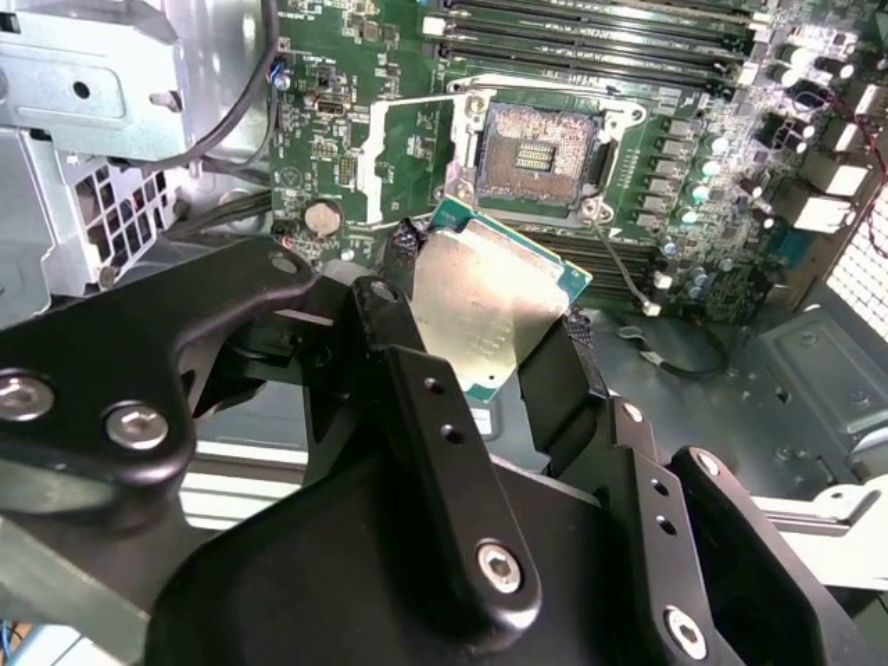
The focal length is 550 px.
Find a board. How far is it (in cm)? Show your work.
Position in the image: (698, 104)
Endpoints: (272, 161), (870, 161)
Size in the image = 870 - 272 = 598 px
True size ≈ 30.7 cm
Depth = focal length · true size / size in the image = 550 · 30.7 / 598 = 28.2 cm
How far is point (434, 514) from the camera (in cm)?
6.8
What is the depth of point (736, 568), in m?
0.096
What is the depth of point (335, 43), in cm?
26.6
